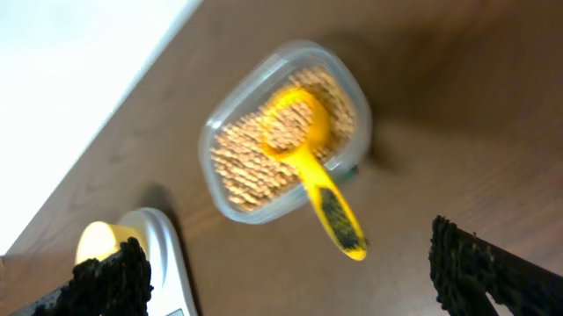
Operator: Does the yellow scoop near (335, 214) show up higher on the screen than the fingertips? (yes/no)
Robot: yes
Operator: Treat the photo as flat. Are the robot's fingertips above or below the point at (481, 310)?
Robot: above
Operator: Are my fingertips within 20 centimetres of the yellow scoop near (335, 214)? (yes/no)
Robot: yes
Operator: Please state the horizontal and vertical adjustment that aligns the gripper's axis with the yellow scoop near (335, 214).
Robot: 3.7 centimetres to the right, then 4.1 centimetres down
